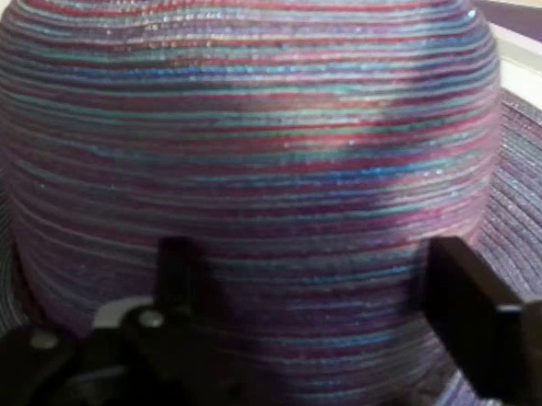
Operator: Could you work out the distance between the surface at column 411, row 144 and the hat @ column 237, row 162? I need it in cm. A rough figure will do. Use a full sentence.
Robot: The straight-line distance between the surface at column 411, row 144 and the hat @ column 237, row 162 is 4 cm.
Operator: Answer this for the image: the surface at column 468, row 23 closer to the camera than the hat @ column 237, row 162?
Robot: nope
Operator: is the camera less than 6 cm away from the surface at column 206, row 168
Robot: nope
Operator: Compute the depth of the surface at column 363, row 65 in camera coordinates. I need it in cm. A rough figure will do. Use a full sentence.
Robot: The surface at column 363, row 65 sits 16 cm from the camera.
